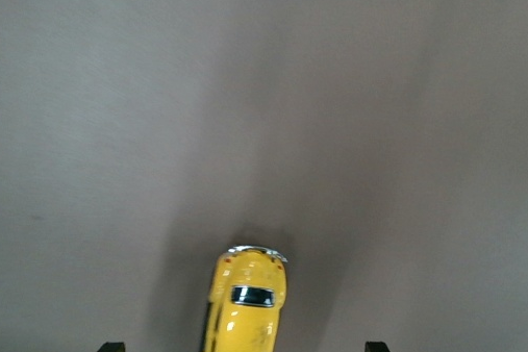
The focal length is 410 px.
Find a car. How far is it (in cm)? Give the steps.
Pixel: (249, 285)
Edges: (205, 321), (275, 335)
Apparent size = sqrt((275 - 205)^2 + (335 - 321)^2) = 71 px
Real size: about 4.1 cm
Depth = focal length * real size / apparent size = 410 * 4.1 / 71 = 23.7 cm
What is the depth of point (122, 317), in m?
0.25
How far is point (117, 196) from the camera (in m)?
0.24
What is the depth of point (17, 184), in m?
0.23
